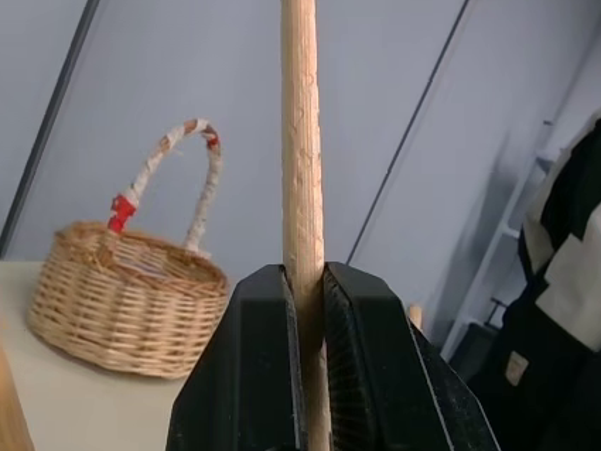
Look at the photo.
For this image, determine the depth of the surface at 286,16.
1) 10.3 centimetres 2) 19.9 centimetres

1

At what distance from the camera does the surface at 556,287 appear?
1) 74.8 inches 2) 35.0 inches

2

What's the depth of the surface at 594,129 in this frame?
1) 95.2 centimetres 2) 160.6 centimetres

1

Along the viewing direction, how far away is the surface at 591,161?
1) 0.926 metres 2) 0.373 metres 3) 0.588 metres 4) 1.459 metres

1

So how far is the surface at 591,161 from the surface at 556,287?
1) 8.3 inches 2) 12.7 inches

1

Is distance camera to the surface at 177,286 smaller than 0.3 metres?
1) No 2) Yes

1

